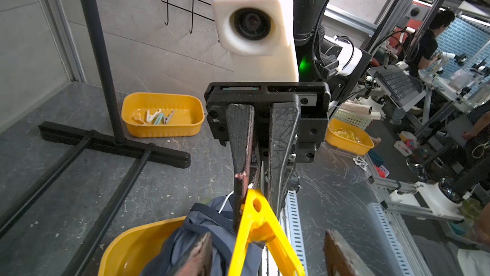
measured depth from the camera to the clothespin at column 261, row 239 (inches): 3.8
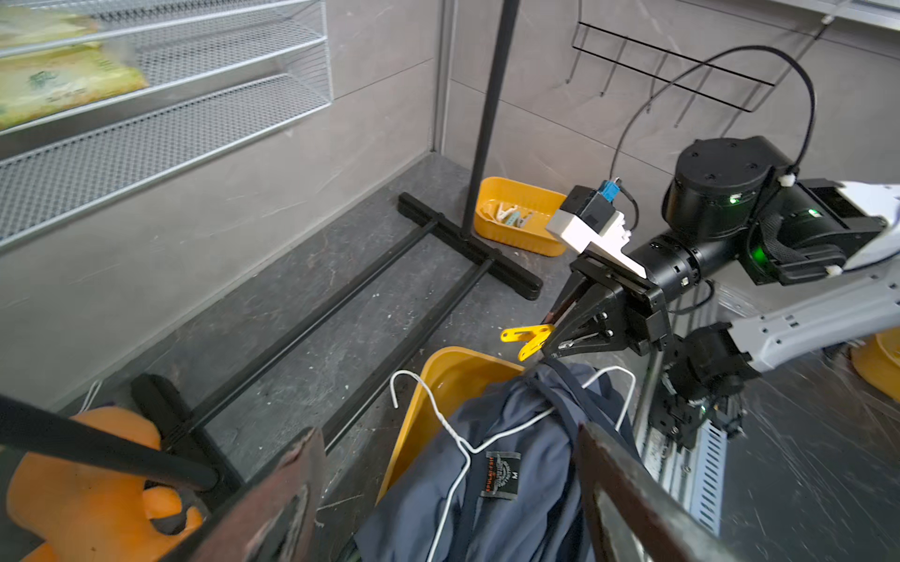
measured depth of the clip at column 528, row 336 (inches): 12.0
